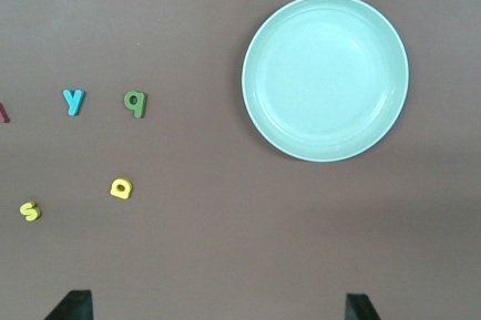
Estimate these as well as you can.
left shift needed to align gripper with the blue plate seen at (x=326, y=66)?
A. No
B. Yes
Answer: A
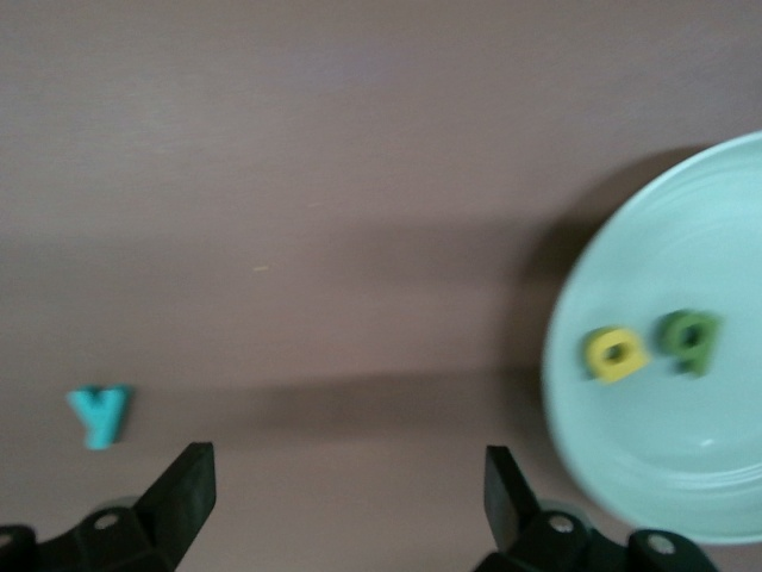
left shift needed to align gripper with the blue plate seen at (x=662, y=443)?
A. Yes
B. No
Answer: B
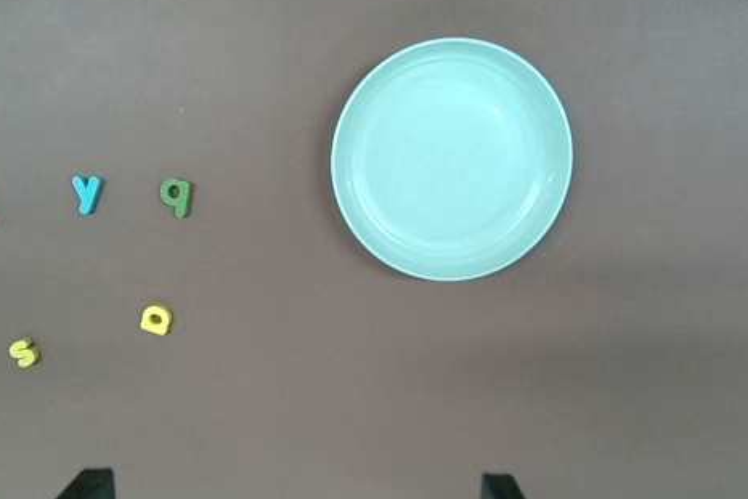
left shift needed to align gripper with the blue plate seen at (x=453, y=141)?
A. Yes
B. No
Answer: B
